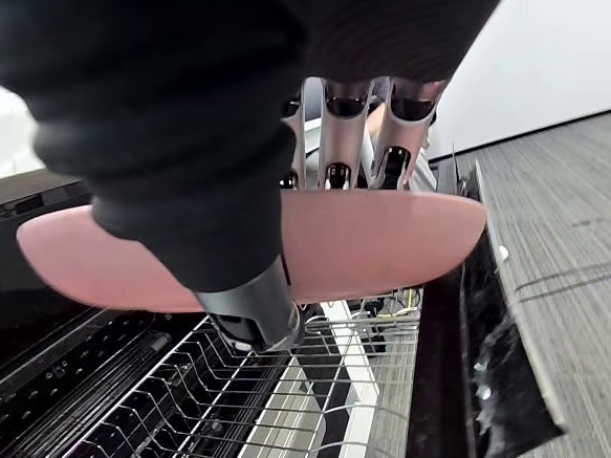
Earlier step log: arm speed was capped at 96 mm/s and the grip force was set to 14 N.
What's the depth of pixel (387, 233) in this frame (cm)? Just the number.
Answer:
11.1
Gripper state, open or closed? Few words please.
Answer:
Closed on an object
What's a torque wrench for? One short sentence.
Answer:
It tightens a bolt or nut to a set torque.
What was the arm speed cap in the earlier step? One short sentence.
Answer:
The arm speed was capped at 96 mm/s.
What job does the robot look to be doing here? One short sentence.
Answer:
It seems to be loading or unloading a dishwasher.
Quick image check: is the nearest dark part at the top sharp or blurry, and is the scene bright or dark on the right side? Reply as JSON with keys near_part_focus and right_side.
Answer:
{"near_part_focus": "blurry", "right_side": "bright"}
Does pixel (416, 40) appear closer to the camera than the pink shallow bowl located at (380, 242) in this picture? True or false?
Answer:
True.
